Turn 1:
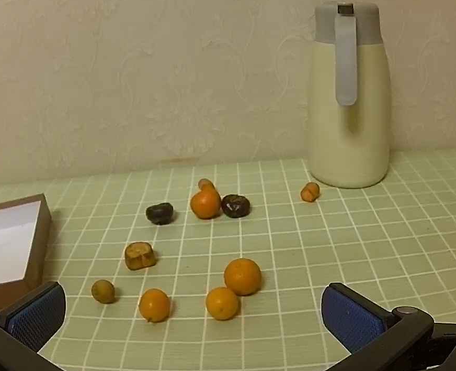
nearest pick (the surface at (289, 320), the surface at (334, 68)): The surface at (289, 320)
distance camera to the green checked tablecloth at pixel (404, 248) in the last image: 43.7 centimetres
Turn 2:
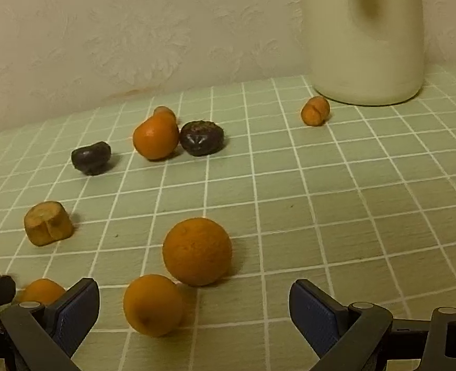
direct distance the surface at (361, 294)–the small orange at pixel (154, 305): 10.9 centimetres
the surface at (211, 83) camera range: 49.7 centimetres
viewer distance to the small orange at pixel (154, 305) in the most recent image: 18.4 centimetres
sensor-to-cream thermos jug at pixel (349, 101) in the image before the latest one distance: 46.0 centimetres
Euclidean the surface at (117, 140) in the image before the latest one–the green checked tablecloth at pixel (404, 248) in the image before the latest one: 49.7 centimetres
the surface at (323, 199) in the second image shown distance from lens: 26.8 centimetres
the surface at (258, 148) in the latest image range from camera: 33.7 centimetres
